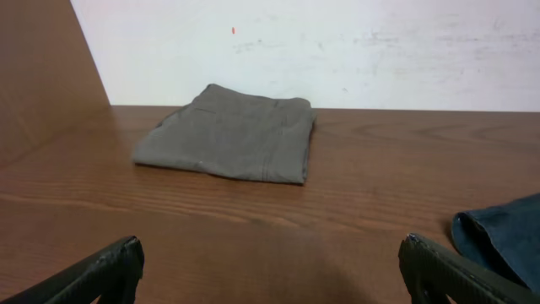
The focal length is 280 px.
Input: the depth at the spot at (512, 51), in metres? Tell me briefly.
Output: The spot at (512, 51) appears at a camera distance of 0.488 metres.
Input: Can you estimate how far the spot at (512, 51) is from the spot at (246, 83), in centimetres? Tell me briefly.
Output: The Euclidean distance from the spot at (246, 83) to the spot at (512, 51) measures 50.3 centimetres.
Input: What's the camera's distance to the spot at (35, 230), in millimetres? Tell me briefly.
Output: The spot at (35, 230) lies at roughly 339 millimetres from the camera.
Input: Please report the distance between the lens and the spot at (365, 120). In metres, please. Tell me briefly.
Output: Looking through the camera, the spot at (365, 120) is about 0.546 metres away.
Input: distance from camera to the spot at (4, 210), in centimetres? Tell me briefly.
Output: From where the picture was taken, the spot at (4, 210) is about 37.5 centimetres away.
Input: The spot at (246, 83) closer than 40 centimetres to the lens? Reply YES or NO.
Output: NO
